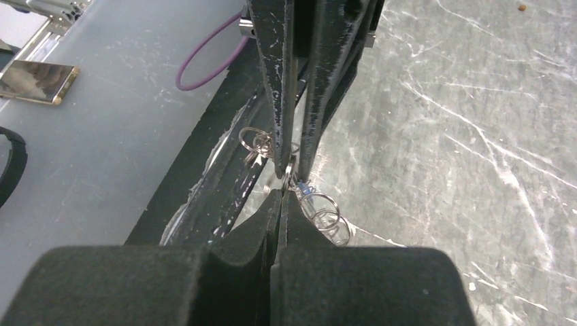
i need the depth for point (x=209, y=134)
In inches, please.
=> It's about 15.9 inches away.
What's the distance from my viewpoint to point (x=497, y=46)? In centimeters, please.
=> It's about 37.5 centimeters away.
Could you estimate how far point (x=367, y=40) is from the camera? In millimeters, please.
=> 126 millimeters, roughly.
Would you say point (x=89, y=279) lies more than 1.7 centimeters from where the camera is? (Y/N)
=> Y
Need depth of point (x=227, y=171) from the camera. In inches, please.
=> Its depth is about 15.0 inches.
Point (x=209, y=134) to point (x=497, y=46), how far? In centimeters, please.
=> approx 39.5 centimeters
